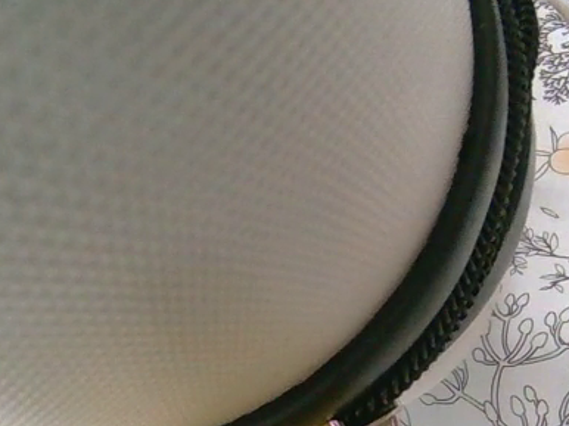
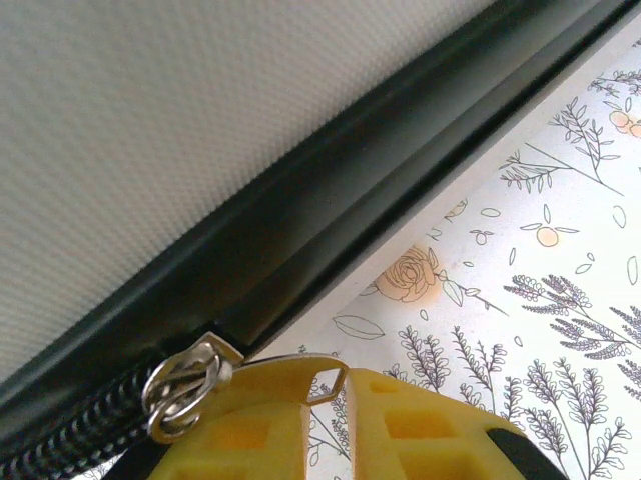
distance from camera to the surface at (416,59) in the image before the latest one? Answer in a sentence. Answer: The depth is 7.1 cm.
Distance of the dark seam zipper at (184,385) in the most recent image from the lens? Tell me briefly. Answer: 5.8 cm, roughly.
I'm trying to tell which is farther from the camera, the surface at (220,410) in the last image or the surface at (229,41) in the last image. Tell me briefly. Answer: The surface at (220,410) in the last image.
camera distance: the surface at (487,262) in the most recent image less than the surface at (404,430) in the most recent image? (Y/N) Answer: N
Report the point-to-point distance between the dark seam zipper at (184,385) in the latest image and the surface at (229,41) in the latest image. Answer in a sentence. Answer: They're about 4.7 cm apart.
